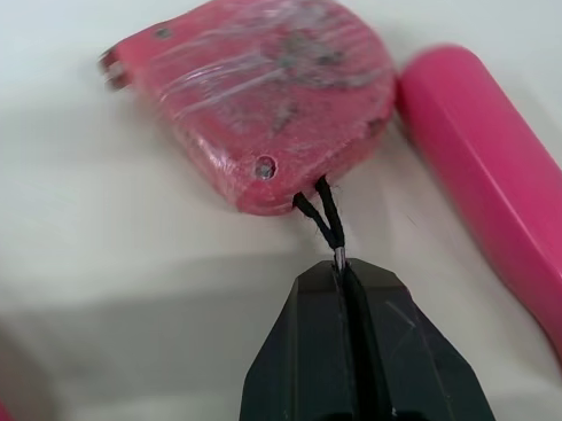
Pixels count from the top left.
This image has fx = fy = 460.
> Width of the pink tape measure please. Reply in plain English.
The span of the pink tape measure from edge to edge is 5.5 cm.
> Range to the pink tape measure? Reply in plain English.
The pink tape measure appears at a camera distance of 10.1 cm.
